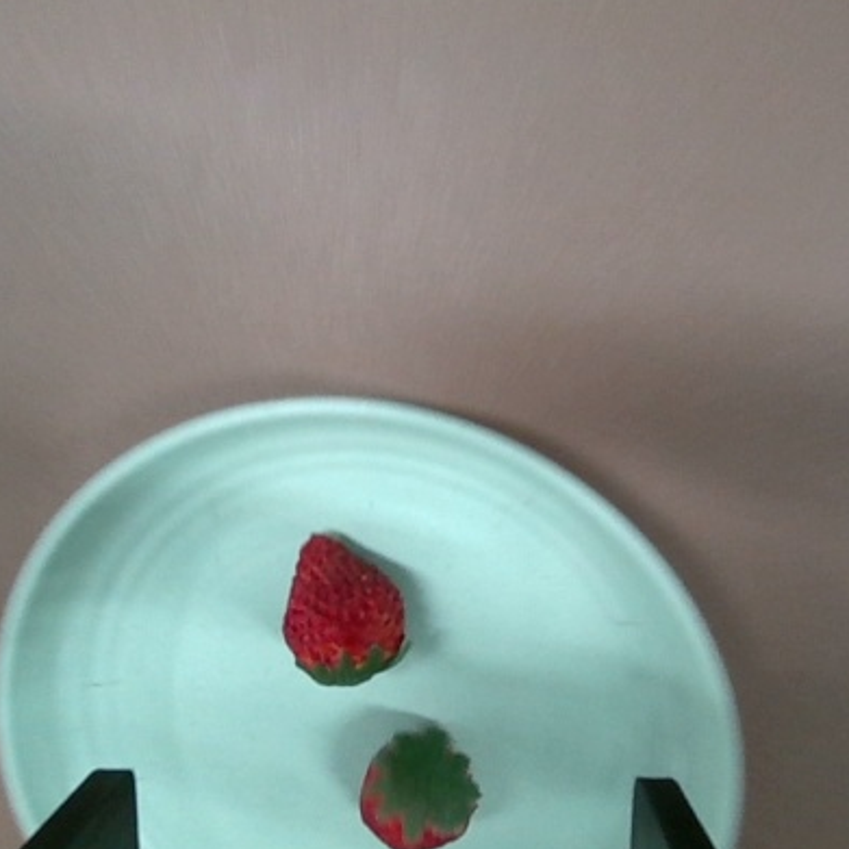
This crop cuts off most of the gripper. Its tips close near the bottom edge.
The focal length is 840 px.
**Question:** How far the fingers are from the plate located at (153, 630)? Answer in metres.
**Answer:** around 0.111 metres

